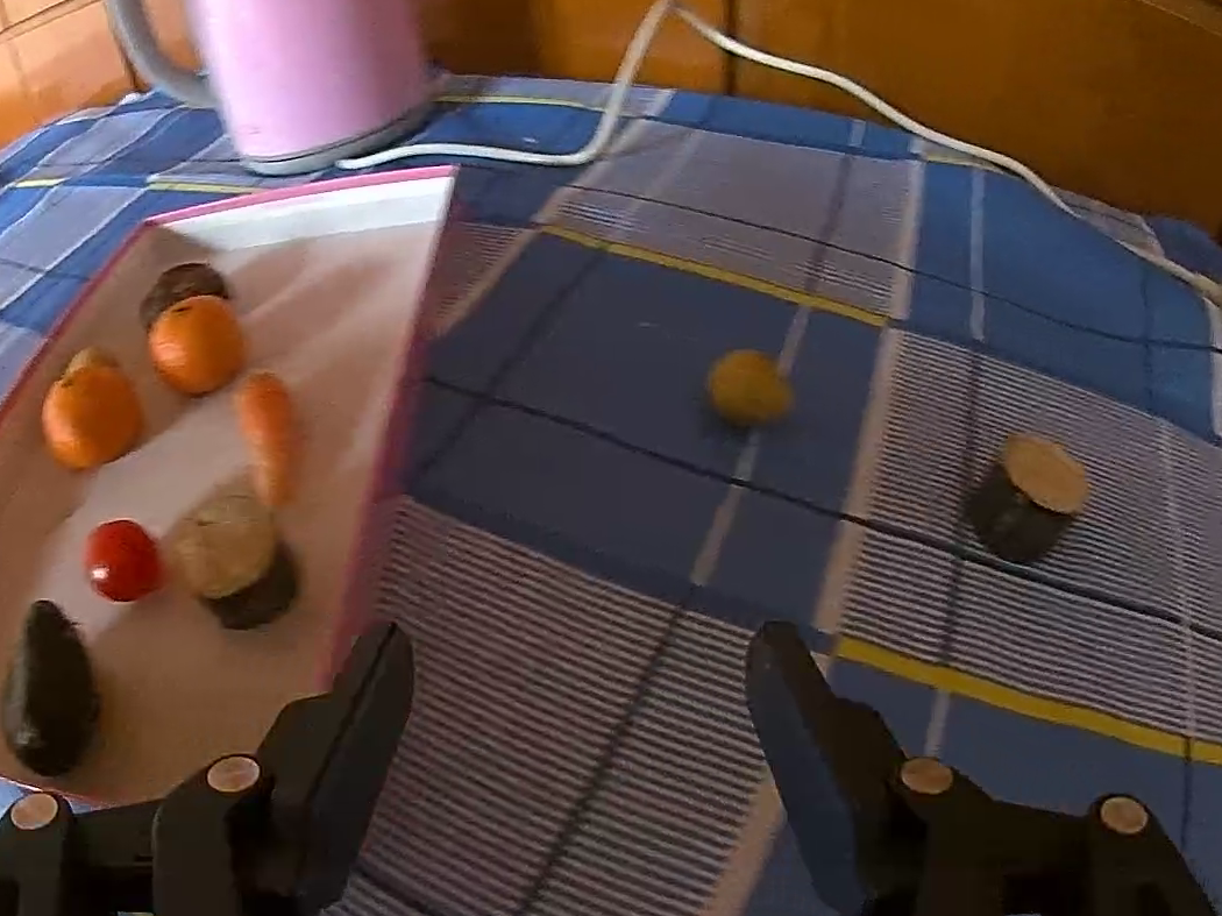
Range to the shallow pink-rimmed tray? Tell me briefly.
About 0.316 meters.

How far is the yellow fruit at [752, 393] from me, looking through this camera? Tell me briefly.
Roughly 0.227 meters from the viewpoint.

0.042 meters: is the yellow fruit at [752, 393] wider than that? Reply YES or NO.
NO

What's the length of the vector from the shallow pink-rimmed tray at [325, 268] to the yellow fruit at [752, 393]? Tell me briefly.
Around 0.208 meters, point to point.

